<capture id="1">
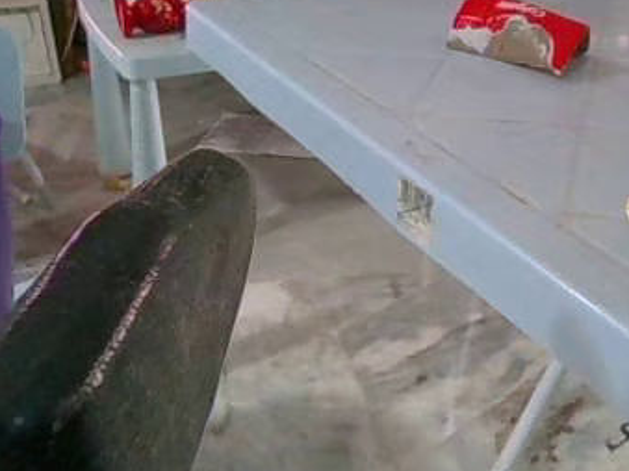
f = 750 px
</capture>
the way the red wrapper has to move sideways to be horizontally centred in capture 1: left.
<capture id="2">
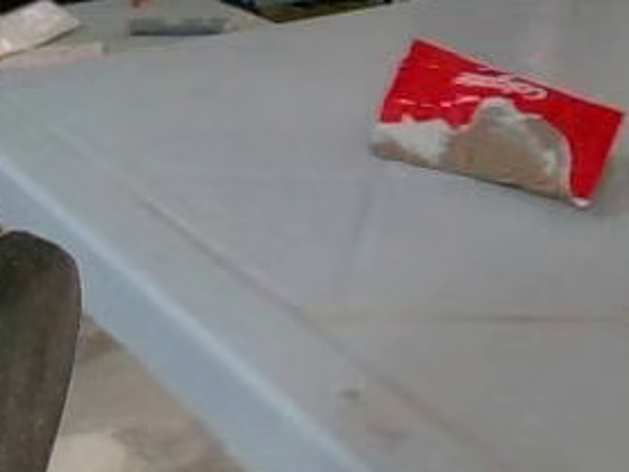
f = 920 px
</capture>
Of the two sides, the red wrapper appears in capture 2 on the right.
